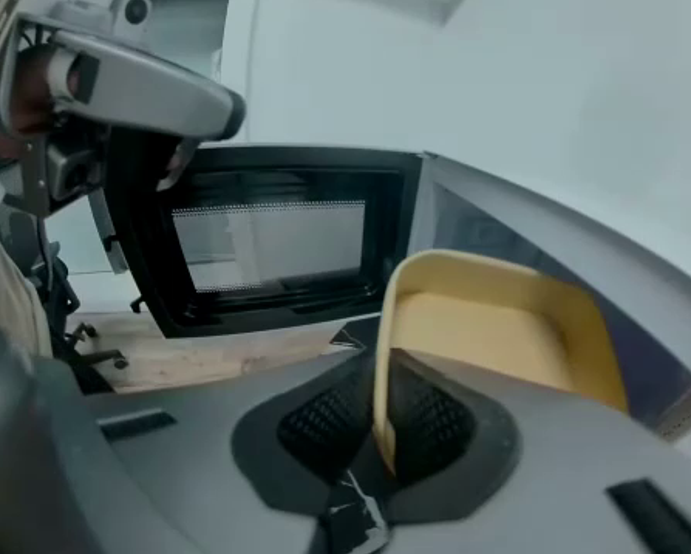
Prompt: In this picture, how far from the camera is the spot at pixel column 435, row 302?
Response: 14 cm

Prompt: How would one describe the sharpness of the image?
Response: Somewhat soft and blurry.

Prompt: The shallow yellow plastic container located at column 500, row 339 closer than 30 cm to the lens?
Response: yes

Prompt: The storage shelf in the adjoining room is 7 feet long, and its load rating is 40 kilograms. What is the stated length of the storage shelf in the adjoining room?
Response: 7 feet.

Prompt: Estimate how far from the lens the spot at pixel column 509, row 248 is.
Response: 34 cm

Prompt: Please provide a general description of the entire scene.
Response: A gripper with dark, textured pads holds the rim of a shallow yellow container. Behind it, a black-framed appliance door with a perforated window stands open beside a pale wall. Another mechanical device appears at the upper left, and a wheeled chair base rests on a light wood-toned floor.

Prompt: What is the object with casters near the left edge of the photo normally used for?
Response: Sitting on.

